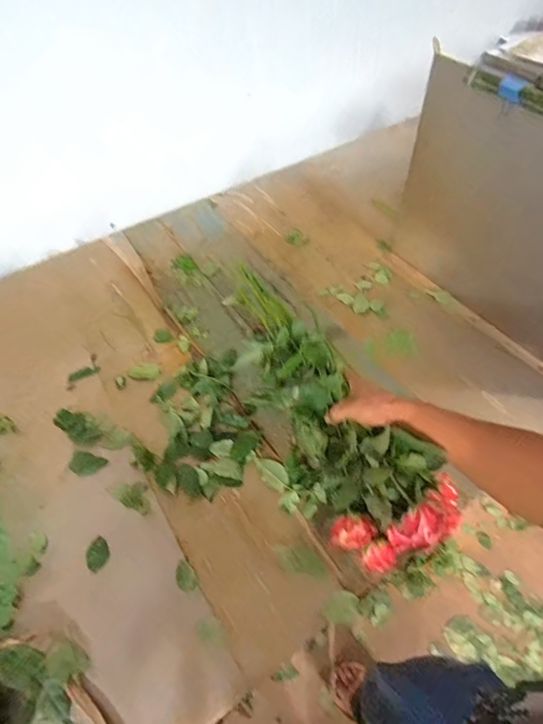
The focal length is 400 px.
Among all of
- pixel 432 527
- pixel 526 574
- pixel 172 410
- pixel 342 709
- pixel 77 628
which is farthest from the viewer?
pixel 526 574

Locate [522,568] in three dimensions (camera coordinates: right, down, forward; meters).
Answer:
(0.736, 0.607, 1.163)

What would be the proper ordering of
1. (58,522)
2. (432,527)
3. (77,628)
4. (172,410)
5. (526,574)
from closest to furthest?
(432,527) < (77,628) < (58,522) < (172,410) < (526,574)

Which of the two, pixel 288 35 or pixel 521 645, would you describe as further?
pixel 288 35

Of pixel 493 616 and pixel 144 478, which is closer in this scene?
pixel 144 478

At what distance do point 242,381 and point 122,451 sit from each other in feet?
0.79

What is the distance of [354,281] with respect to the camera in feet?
2.97

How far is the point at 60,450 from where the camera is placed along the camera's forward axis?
26.80 inches

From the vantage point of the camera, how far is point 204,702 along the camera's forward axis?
49.0 cm

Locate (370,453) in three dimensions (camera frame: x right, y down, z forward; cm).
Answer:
(13.9, 12.9, 55.9)

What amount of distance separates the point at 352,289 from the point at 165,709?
30.16 inches

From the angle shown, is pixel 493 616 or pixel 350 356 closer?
pixel 350 356

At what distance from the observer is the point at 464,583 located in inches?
46.10

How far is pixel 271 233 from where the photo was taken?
1003mm

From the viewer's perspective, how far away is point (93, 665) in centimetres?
50.4

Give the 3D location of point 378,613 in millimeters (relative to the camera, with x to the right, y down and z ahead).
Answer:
(306, 720, 1137)

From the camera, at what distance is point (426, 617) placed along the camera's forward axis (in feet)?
3.73

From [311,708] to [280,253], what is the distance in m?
1.17

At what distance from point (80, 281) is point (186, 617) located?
0.74 metres

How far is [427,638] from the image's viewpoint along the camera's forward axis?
1107 mm

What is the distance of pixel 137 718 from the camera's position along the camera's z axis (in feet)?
1.57

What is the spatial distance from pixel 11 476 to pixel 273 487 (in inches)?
17.12

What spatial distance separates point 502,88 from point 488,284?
0.29 metres
